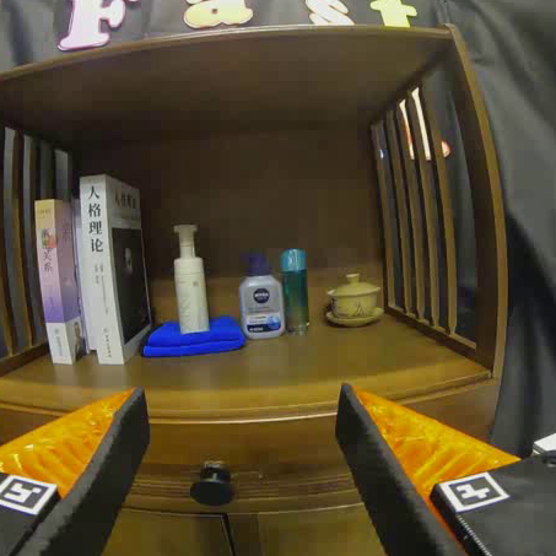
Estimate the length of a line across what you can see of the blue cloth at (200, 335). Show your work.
Real span: about 12.6 cm
Opposite edges: (144, 342), (240, 331)
Span in pixels = sqrt((240 - 144)^2 + (342 - 331)^2) = 97 px
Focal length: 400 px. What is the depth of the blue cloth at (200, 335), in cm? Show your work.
Depth = focal length * real span / span in pixels = 400 * 12.6 / 97 = 52.0 cm
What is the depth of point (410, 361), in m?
0.38
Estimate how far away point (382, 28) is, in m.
0.34
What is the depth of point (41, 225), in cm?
45.2
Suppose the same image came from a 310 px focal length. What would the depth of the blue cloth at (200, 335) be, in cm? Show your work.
Depth = focal length * real span / span in pixels = 310 * 12.6 / 97 = 40.3 cm
